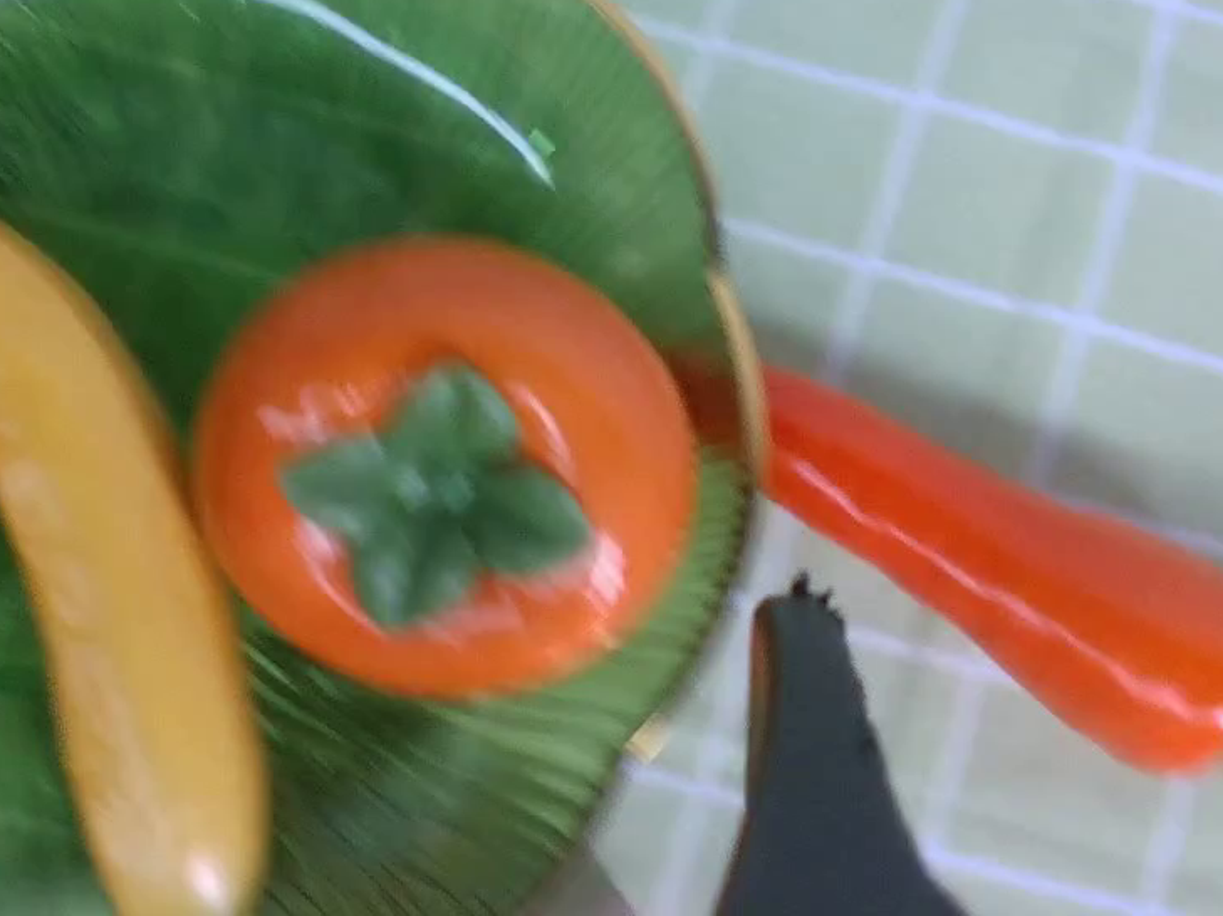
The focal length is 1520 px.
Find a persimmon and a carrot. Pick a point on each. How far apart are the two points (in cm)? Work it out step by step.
Persimmon: at (442, 435), depth ≈ 23.2 cm
Carrot: at (1128, 633), depth ≈ 25.9 cm
Offset in the image plane ≈ 12.1 cm
Depth offset = 25.9 − 23.2 = 2.7 cm
Total distance = √(offset in the image plane² + depth offset²) = √(12.1² + 2.7²) = 12.4 cm
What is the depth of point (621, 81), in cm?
28.3
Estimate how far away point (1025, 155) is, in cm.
32.7
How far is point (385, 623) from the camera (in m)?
0.233
